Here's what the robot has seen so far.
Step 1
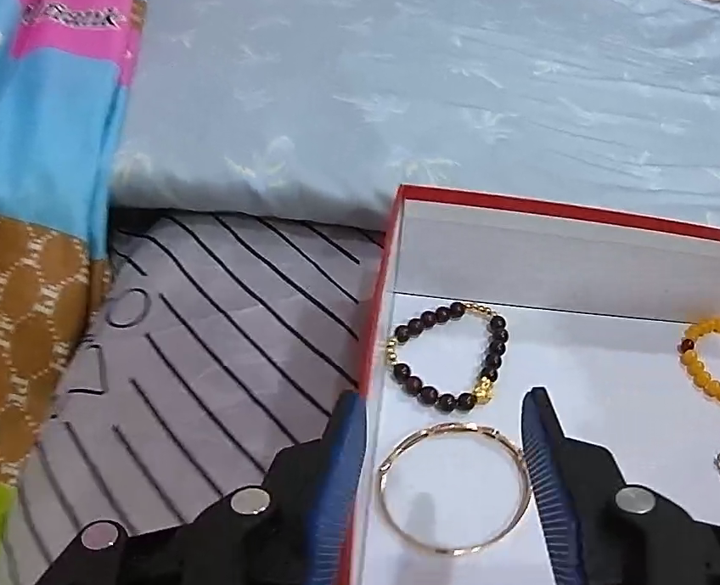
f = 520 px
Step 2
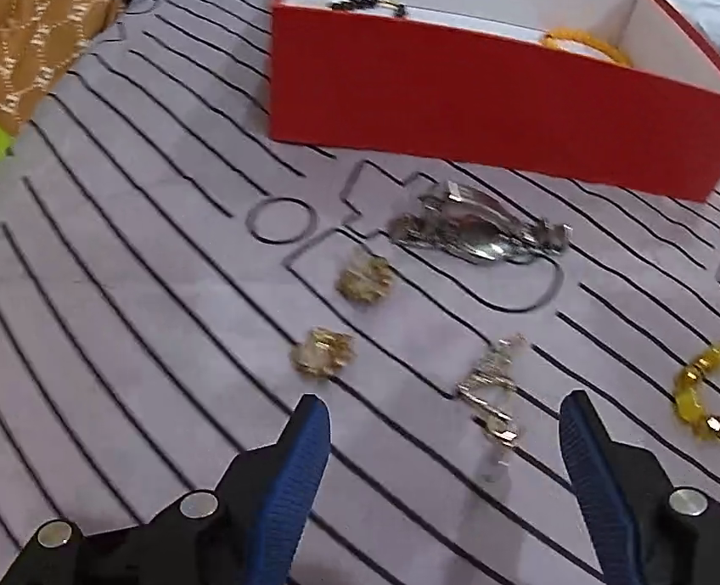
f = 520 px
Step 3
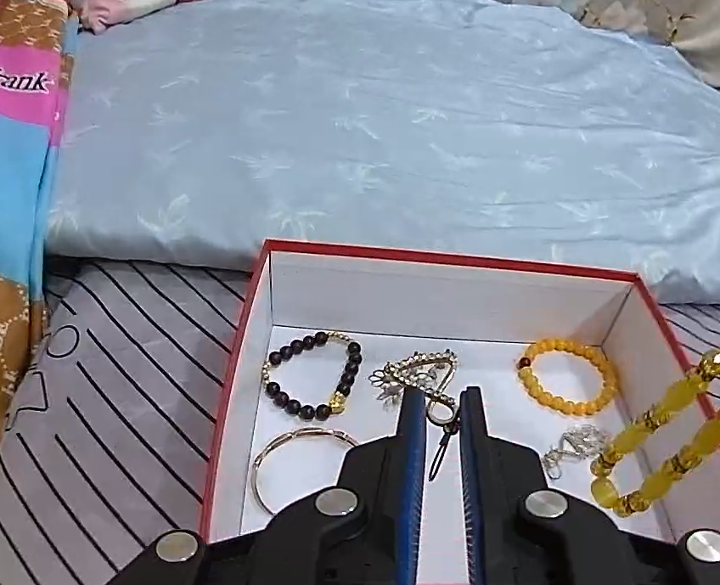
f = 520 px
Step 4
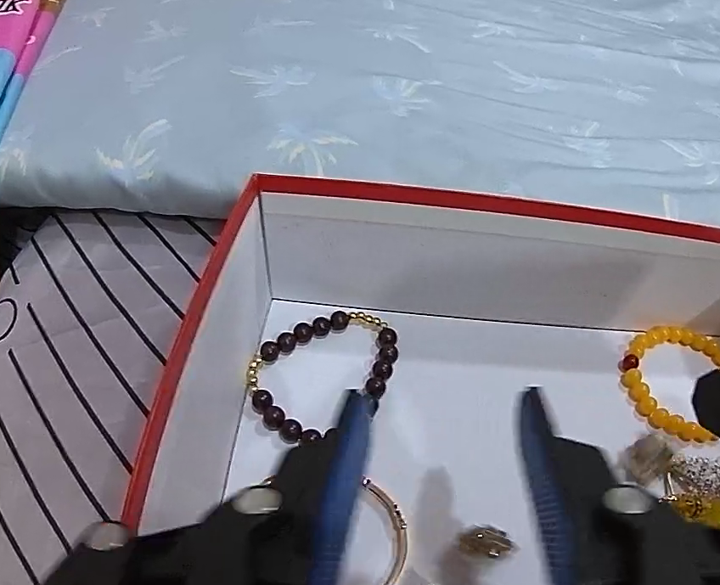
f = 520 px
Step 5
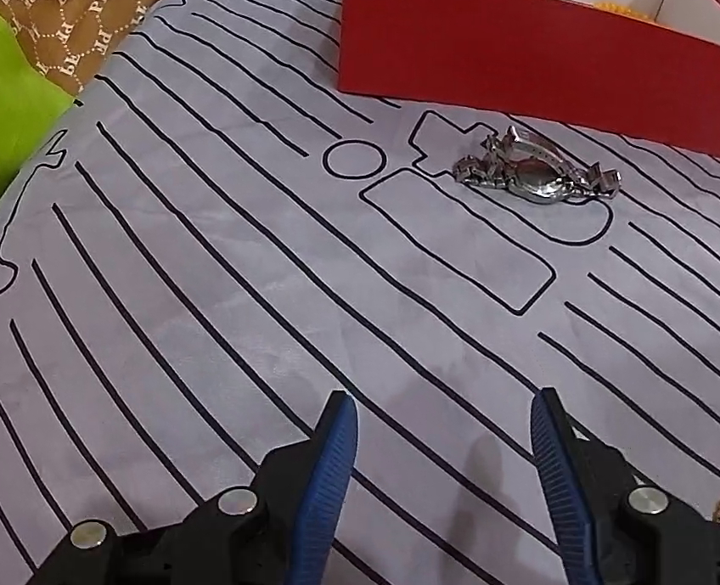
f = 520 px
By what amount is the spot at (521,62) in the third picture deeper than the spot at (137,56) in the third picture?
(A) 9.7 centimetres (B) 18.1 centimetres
B
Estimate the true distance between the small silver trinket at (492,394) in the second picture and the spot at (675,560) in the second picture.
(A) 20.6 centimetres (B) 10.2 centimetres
B
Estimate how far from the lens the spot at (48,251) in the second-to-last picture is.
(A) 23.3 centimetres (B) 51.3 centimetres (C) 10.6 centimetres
A
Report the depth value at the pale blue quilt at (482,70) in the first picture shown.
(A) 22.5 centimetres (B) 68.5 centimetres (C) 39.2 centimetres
C
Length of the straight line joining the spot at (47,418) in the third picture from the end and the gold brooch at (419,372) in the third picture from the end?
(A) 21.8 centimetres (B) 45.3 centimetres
A
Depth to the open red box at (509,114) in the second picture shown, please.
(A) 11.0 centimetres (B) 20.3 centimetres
B
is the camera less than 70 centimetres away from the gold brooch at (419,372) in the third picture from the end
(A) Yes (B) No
A
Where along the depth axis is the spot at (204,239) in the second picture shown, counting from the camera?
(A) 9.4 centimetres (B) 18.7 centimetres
B
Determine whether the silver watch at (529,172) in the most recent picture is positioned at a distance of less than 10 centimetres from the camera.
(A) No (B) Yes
A
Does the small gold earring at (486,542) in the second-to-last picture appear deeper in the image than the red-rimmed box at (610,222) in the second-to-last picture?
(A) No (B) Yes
A
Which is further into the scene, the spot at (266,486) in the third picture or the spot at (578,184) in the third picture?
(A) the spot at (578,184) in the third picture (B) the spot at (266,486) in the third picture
A
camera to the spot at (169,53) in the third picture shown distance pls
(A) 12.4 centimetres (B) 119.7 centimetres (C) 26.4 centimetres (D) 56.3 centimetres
D
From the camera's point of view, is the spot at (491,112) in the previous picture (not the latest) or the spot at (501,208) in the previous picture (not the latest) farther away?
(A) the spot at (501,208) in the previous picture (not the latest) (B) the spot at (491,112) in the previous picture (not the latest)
B
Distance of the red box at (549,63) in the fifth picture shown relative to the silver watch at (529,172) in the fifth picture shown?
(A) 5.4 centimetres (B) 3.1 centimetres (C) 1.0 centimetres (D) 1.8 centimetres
A
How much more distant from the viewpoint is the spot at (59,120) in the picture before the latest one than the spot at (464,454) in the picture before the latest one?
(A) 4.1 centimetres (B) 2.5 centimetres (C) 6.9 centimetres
C
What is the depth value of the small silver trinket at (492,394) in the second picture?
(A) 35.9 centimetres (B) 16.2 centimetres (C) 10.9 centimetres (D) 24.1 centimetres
B
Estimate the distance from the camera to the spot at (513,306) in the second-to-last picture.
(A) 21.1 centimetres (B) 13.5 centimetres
A
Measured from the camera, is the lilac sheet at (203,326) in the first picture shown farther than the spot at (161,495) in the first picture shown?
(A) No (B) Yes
B
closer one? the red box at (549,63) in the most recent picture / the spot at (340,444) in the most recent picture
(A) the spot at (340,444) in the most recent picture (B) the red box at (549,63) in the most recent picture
A
